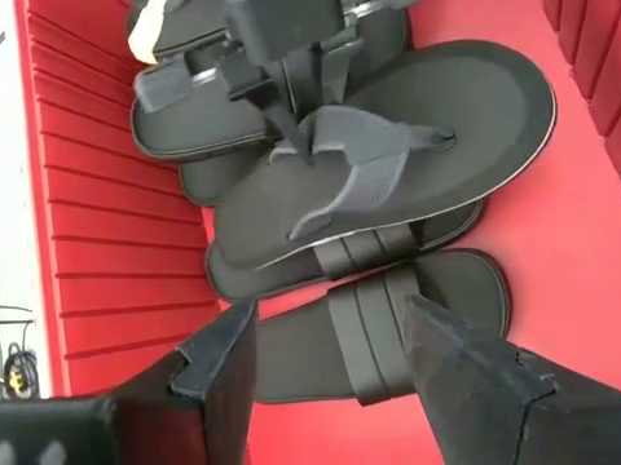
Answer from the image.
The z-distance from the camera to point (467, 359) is 74 millimeters.
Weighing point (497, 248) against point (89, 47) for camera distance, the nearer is point (497, 248).
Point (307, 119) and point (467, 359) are 226 millimeters apart.
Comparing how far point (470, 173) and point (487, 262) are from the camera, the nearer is point (470, 173).
